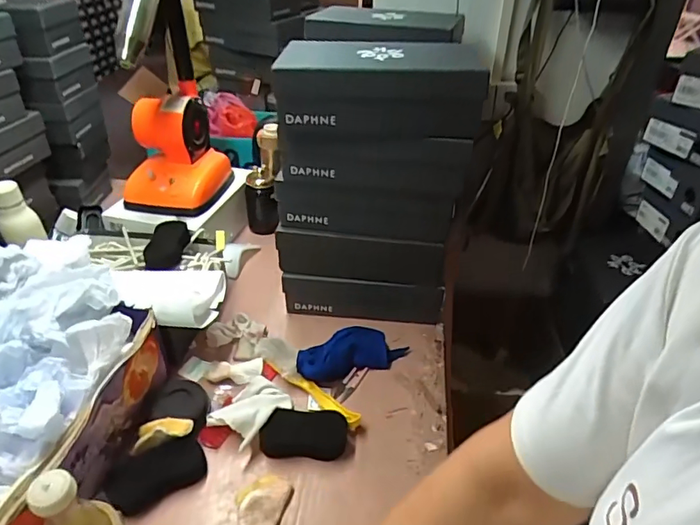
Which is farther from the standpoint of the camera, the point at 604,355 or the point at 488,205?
the point at 488,205

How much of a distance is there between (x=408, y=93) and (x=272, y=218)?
54.3 centimetres

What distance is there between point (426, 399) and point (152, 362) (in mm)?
432

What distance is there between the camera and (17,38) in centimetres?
94.0

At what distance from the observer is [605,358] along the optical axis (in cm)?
28.9

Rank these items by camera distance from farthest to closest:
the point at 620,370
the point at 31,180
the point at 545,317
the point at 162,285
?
the point at 545,317 → the point at 31,180 → the point at 162,285 → the point at 620,370

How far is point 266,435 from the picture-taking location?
70.6 centimetres

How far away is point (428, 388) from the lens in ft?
2.678

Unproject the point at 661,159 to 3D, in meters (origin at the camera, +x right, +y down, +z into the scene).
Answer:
(0.637, -0.212, 1.014)

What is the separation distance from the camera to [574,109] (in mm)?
1182

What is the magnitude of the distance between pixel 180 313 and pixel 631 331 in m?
0.649

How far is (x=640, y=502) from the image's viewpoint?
0.242m

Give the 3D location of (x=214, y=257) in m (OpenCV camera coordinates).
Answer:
(-0.250, -0.010, 0.920)

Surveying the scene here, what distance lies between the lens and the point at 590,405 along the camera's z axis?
293 millimetres

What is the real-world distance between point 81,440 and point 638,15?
1357mm

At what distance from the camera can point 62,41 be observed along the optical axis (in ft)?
3.362

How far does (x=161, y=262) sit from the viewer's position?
0.910 metres

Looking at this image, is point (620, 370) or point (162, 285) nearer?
point (620, 370)

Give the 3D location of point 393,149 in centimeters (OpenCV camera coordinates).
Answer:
(6.6, -17.1, 75.2)

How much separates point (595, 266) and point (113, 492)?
4.254 feet

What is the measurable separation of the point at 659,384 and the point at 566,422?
0.072 meters

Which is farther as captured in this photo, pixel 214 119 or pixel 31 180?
pixel 214 119

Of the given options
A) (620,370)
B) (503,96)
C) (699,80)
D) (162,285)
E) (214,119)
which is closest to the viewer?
(620,370)
